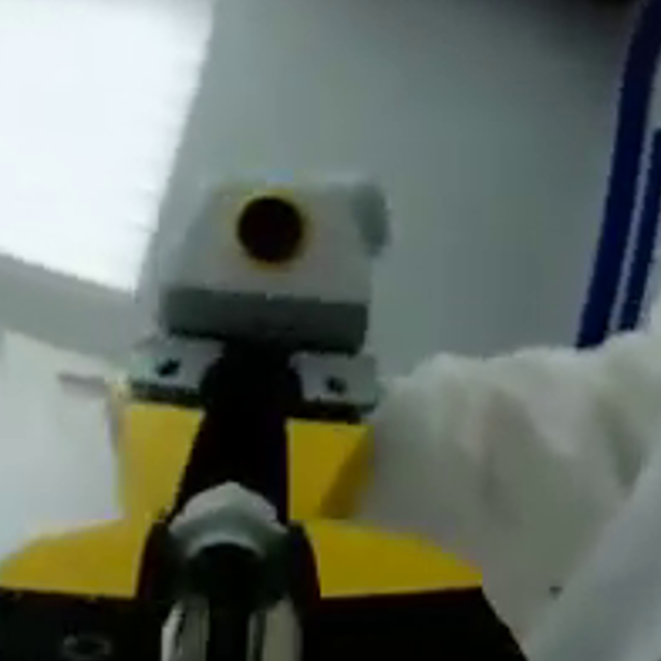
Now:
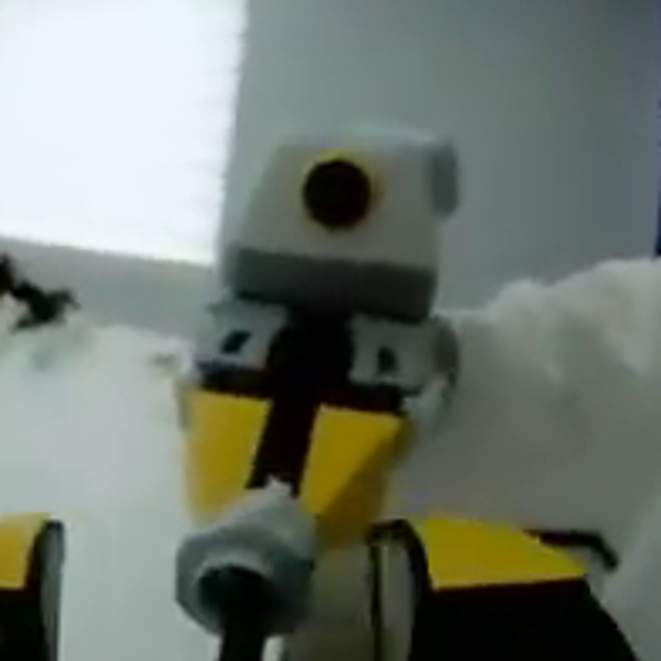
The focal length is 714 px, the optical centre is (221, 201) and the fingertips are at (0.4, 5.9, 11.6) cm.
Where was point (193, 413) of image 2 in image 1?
[126, 425]
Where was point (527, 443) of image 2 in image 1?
[445, 508]
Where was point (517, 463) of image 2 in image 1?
[434, 525]
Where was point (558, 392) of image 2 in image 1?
[475, 467]
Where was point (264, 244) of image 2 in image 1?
[197, 279]
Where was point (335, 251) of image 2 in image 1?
[266, 284]
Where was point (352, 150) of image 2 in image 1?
[288, 188]
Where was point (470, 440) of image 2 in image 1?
[391, 495]
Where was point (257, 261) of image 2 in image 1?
[191, 298]
